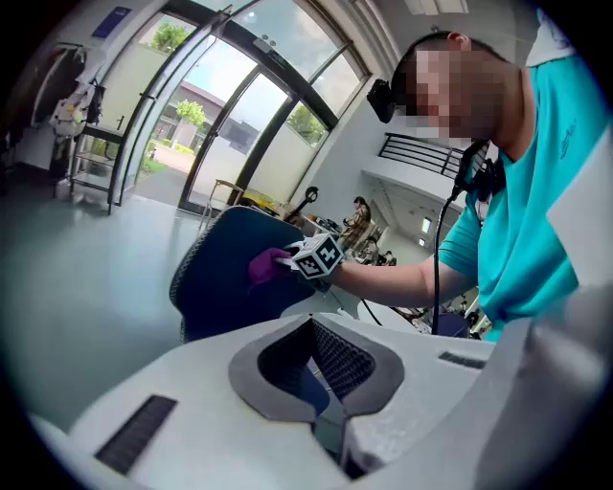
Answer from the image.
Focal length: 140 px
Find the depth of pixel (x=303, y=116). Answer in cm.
207.8 centimeters

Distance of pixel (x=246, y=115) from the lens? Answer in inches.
63.2 inches

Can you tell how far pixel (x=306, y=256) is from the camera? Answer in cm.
29.8 centimeters

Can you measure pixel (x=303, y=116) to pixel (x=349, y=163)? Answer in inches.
51.9 inches

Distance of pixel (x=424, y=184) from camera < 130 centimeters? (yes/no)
no

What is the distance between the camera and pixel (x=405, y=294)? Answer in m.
0.301 meters

